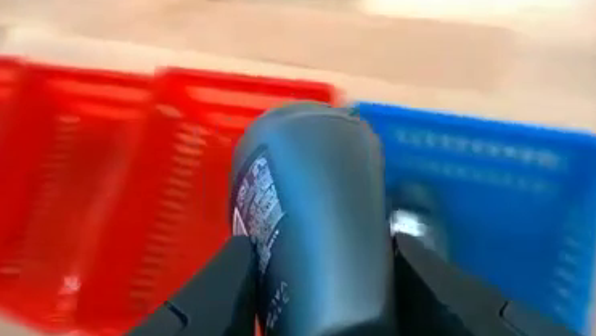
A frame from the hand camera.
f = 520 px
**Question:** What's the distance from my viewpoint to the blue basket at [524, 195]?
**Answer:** about 24.9 centimeters

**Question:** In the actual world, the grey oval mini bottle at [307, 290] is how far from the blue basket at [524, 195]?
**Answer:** about 19.5 centimeters

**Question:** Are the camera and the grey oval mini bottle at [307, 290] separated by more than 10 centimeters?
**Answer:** nope

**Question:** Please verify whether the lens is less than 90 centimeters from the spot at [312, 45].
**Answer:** yep

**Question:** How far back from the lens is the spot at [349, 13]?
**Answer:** about 34.0 centimeters

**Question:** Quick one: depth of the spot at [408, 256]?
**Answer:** about 9.7 centimeters

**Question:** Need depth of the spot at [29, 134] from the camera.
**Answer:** about 35.7 centimeters

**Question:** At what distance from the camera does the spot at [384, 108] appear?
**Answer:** about 24.1 centimeters

